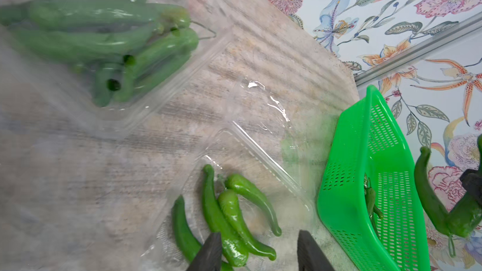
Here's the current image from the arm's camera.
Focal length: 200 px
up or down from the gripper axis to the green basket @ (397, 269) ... down
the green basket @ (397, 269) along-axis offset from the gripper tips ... 9 centimeters
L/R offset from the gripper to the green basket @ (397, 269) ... 18 centimeters right
